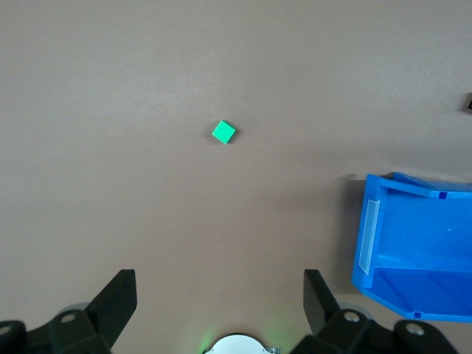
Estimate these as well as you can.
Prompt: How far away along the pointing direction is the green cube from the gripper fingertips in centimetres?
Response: I'd say 40.4 cm.

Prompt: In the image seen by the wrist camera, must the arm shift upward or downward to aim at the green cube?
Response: Up.

